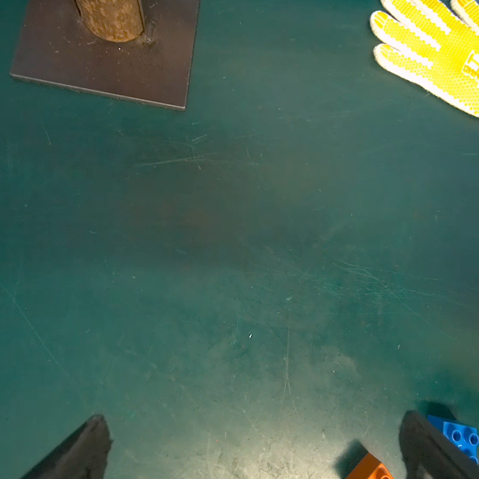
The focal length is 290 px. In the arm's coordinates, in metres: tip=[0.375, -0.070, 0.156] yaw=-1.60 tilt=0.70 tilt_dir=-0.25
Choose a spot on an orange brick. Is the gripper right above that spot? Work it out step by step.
Orange brick: at (372, 474)
Where the gripper would land: (223, 351)
Offset right in the image ≈ 0.112 m
Offset up in the image ≈ -0.083 m
Image right, in the arm's axes = (cos(yaw), sin(yaw)) = (cos(-1.60), sin(-1.60)) = (-0.029, -1.000)
Image up, in the arm's axes = (-sin(yaw), cos(yaw)) = (1.000, -0.029)
Move = offset right × image right + offset up × image up = 0.112 × (-0.029, -1.000) + (-0.083) × (1.000, -0.029) = (-0.086, -0.110) m
New position = tip + move = (0.375, -0.070) + (-0.086, -0.110) = (0.289, -0.180) m
Distance to move = √((-0.086)² + (-0.110)²) = 0.140 m
Lined up (within 0.02 m)? 0.140 ≥ 0.02, so no
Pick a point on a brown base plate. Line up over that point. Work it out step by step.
Brown base plate: at (108, 52)
Where the gripper would land: (223, 351)
Offset right in the image ≈ -0.108 m
Offset up in the image ≈ 0.247 m
Image right, in the arm's axes = (cos(yaw), sin(yaw)) = (cos(-1.60), sin(-1.60)) = (-0.029, -1.000)
Image up, in the arm's axes = (-sin(yaw), cos(yaw)) = (1.000, -0.029)
Move = offset right × image right + offset up × image up = -0.108 × (-0.029, -1.000) + 0.247 × (1.000, -0.029) = (0.250, 0.101) m
New position = tip + move = (0.375, -0.070) + (0.250, 0.101) = (0.625, 0.031) m
Distance to move = √(0.250² + 0.101²) = 0.270 m
Already lined up (within 0.02 m)? 0.270 ≥ 0.02, so no
